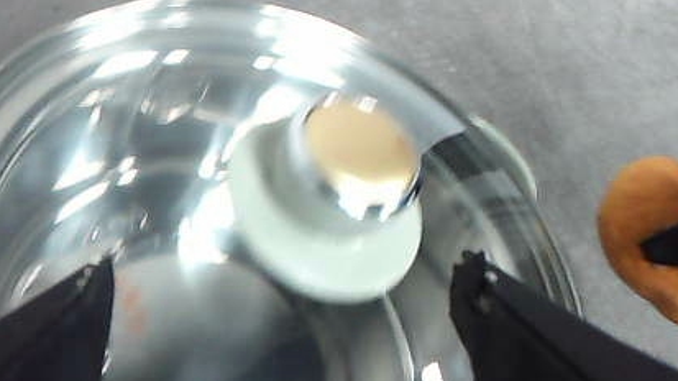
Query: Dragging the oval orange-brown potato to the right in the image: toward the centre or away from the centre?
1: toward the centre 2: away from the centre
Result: 2
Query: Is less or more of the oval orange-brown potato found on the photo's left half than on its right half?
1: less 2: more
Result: 1
